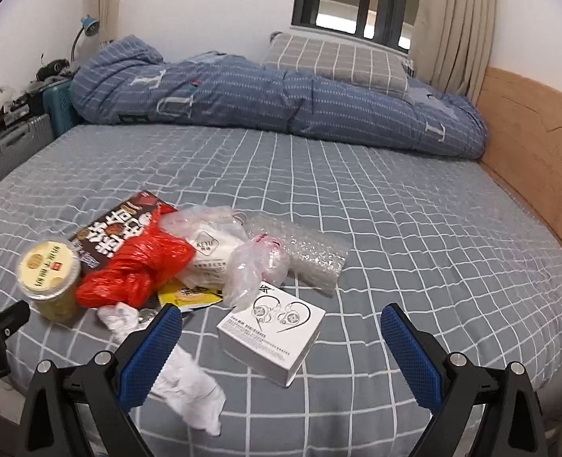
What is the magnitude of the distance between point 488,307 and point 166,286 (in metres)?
0.454

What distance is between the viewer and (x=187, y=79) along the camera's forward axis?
2.278 ft

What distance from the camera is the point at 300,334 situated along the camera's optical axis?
18.8cm

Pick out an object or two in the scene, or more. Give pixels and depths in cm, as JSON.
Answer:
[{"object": "white box", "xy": [273, 338], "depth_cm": 18.2}]

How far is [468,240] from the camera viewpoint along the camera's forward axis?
0.404m

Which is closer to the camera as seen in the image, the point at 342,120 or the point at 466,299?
the point at 466,299

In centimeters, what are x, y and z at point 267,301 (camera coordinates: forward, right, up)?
(21.3, -1.3, -6.5)

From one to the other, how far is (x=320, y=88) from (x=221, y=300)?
736 millimetres

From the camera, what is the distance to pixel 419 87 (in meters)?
0.868

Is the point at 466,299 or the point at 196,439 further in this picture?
the point at 466,299

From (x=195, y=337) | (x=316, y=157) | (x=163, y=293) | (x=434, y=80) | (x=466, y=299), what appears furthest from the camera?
(x=434, y=80)

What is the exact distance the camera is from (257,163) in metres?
0.570

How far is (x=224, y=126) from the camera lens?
30.76 inches

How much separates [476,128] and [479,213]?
2.140 feet

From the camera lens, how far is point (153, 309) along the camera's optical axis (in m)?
0.221

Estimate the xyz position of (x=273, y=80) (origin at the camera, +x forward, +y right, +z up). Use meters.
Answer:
(0.697, -0.027, 0.483)

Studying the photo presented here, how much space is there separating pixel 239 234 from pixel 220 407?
7.55 inches

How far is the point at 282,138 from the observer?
760mm
